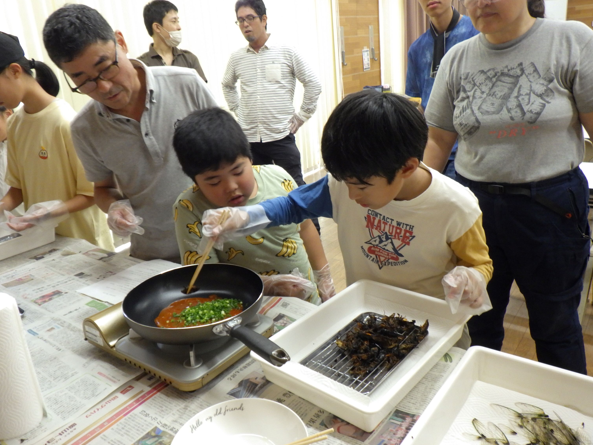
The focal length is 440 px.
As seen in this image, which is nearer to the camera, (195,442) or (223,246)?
(195,442)

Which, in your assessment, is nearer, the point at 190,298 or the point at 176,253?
the point at 190,298

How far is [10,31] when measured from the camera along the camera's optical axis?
2695mm

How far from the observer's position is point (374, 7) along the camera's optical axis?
6590 millimetres

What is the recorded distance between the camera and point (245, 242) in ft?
4.94

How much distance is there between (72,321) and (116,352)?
0.34 meters

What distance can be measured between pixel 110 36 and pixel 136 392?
1118 mm

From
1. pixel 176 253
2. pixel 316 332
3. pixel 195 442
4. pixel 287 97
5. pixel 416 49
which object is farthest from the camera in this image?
pixel 287 97

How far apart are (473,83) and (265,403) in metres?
1.31

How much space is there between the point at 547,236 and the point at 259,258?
99cm

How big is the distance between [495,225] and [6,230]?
2.03 metres

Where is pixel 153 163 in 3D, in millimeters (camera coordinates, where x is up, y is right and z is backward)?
(229, -550, -1681)

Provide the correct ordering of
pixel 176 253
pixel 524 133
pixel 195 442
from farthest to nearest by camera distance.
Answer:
pixel 176 253, pixel 524 133, pixel 195 442

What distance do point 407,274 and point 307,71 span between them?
2.77m

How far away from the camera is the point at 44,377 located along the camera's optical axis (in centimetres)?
108

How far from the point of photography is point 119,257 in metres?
1.80

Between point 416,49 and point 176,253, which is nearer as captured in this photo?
point 176,253

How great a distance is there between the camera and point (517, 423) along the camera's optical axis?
2.78ft

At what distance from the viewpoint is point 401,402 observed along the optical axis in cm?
90

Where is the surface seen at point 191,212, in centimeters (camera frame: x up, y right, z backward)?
(3, -35, -146)

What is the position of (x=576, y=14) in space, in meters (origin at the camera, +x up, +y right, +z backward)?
(3.04, 4.10, -6.42)

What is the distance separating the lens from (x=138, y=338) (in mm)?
1108

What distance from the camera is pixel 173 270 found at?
4.15 feet
